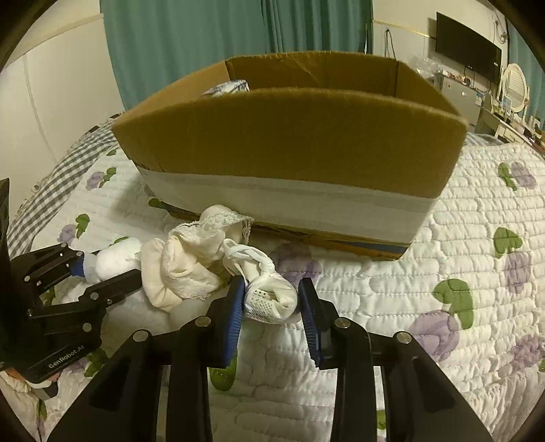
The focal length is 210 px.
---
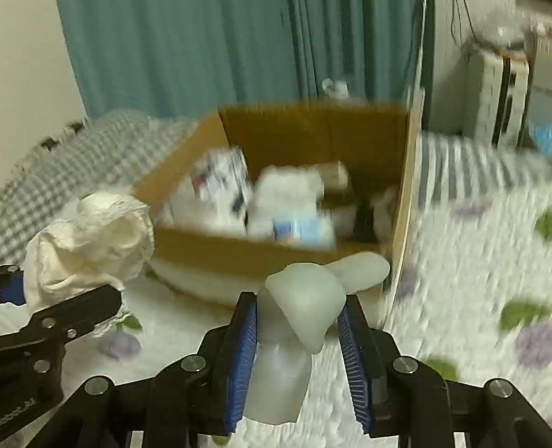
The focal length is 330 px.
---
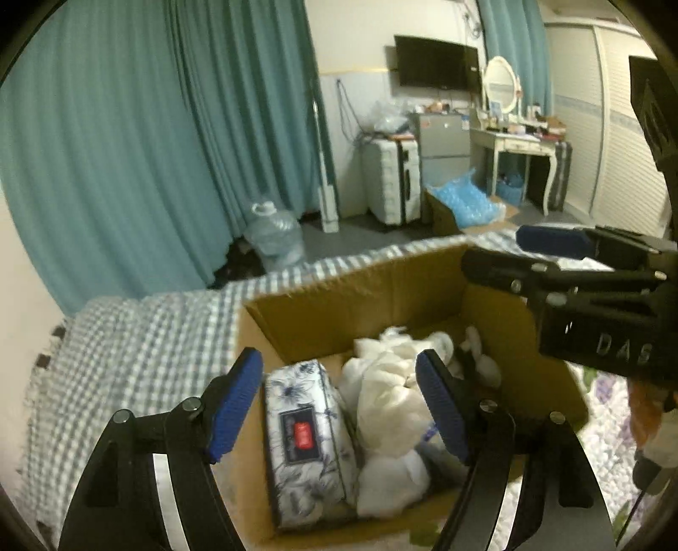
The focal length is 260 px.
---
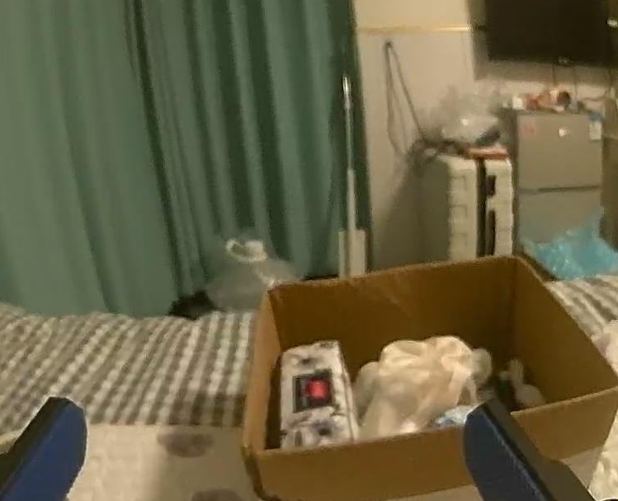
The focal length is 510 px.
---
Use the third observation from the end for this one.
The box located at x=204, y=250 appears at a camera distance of 222 mm.
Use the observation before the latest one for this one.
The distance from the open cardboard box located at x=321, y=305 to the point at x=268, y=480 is 145 mm.
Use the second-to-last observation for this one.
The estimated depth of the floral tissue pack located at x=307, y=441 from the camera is 139 mm.
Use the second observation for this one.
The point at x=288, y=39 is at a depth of 1871 mm.
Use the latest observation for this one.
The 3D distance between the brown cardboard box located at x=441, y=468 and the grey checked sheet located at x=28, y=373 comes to 442 mm.
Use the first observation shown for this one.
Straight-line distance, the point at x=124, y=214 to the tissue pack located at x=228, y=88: 182 mm.
